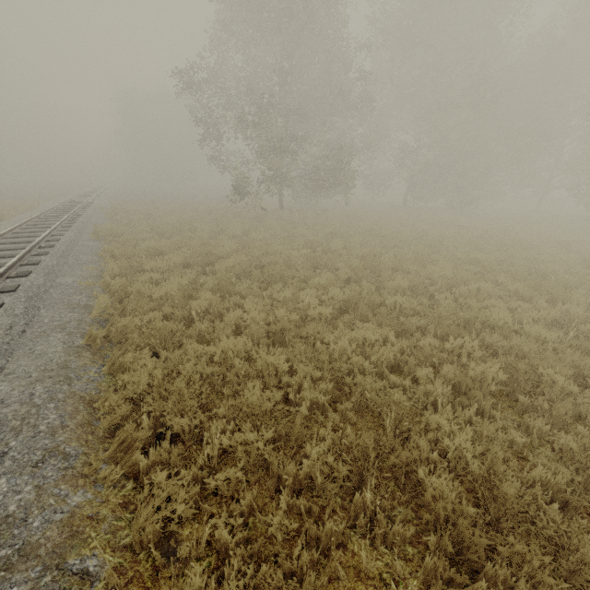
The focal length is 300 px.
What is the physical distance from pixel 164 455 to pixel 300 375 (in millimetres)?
2183

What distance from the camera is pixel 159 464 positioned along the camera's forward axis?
331 cm

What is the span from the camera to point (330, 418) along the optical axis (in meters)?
4.29

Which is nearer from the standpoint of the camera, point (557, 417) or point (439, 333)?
point (557, 417)

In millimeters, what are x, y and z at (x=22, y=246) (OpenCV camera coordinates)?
(-9739, -1730, 10547)

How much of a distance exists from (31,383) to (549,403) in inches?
291

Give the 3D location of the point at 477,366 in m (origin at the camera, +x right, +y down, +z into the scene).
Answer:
(2.97, 1.16, 4.78)

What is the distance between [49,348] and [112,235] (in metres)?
11.0

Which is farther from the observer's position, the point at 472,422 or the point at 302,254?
the point at 302,254

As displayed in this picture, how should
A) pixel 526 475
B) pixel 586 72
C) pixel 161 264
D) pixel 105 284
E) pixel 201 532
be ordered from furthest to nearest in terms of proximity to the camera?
pixel 586 72 > pixel 161 264 > pixel 105 284 > pixel 526 475 > pixel 201 532

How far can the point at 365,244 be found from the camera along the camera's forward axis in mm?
14211

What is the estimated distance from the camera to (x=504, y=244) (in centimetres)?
1433

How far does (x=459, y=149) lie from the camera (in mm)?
26203

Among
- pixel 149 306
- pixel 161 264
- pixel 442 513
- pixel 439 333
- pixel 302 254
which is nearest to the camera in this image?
pixel 442 513

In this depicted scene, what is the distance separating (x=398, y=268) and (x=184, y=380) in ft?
28.1

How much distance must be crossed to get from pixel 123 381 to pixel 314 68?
24.1m

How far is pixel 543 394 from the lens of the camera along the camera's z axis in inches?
189

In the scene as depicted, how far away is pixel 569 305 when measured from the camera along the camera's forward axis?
7.03 m

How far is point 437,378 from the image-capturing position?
15.5 feet

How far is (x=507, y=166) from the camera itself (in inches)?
1016

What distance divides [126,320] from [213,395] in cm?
290

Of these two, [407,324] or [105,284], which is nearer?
[407,324]

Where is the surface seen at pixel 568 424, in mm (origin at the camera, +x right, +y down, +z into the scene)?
(3771, 1787, 4070)
